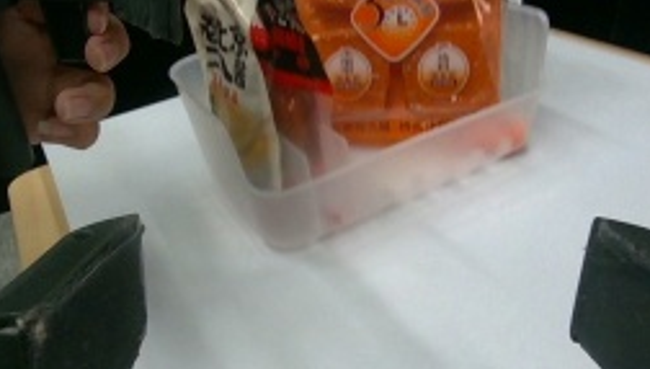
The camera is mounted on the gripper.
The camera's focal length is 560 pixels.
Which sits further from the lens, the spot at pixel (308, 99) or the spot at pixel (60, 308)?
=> spot at pixel (308, 99)
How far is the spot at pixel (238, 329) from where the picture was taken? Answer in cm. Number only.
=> 30.2
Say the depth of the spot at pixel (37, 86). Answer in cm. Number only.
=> 26.8
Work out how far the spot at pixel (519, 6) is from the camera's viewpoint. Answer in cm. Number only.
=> 40.3
